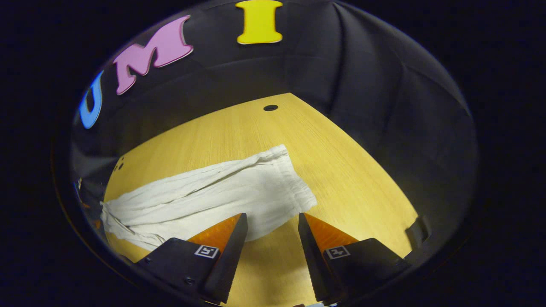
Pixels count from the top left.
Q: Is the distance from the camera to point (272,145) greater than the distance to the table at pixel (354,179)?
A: yes
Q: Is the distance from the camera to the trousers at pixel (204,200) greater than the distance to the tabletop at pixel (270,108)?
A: no
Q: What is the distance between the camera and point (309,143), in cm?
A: 29.8 cm
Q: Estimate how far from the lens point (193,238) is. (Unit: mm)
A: 75 mm
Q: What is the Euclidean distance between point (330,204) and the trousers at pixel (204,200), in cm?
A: 21.4 cm
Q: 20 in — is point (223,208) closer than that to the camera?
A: yes
